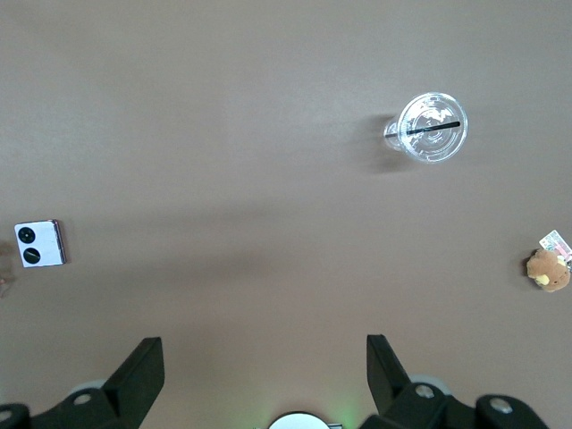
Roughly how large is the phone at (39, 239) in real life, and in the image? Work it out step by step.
Actual span ≈ 8.4 cm
Endpoints: (35, 221), (45, 265)
Apparent span = √((45 - 35)² + (265 - 221)²) = 45 px
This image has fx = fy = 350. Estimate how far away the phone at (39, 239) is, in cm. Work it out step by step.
Distance from the camera = focal length · actual span / apparent span = 350 · 8.4 / 45 = 65.3 cm
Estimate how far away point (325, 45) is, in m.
0.588
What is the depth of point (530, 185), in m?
0.626
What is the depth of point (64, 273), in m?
0.667
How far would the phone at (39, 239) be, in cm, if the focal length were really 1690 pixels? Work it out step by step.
Distance from the camera = focal length · actual span / apparent span = 1690 · 8.4 / 45 = 315.5 cm
